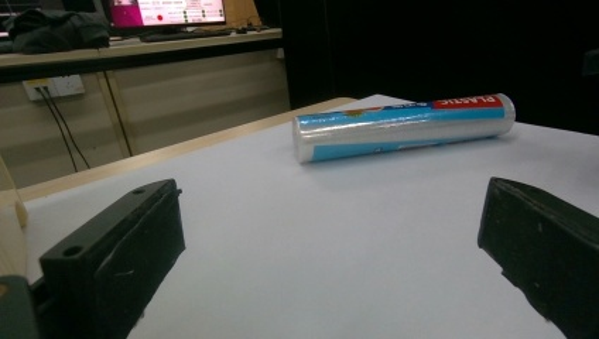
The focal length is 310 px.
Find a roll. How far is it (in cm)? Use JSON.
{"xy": [403, 126], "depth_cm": 38.4}
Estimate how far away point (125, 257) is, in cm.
6.0
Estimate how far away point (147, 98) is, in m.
1.365
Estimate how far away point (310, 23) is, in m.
1.180
